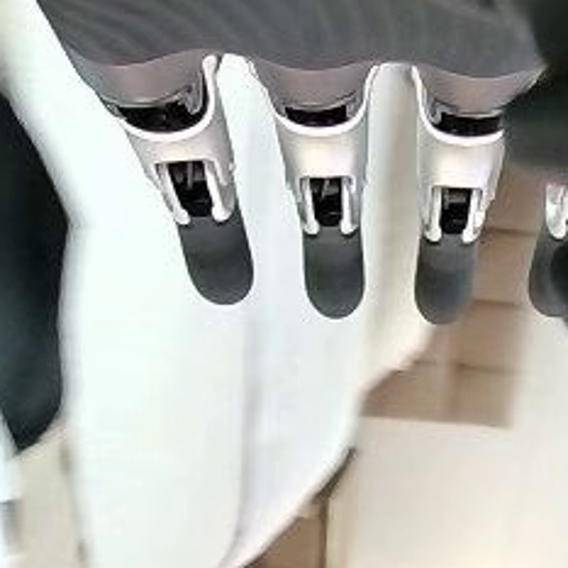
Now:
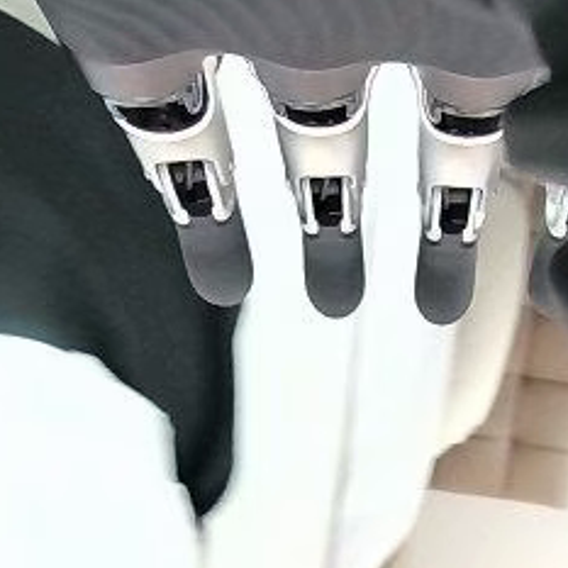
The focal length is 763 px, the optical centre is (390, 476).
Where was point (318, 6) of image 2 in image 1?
on the gripper
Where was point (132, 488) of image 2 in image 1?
out of view
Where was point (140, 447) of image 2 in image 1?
out of view
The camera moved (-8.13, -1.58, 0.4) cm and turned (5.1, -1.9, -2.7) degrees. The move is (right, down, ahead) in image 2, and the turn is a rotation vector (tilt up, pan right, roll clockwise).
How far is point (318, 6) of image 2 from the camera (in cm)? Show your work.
Match in image 1: it moves with the camera, so can't triangulate
Estimated depth ≈ 6.9 cm
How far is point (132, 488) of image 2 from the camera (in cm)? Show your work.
Match in image 1: out of view, so can't triangulate
Estimated depth ≈ 36.0 cm
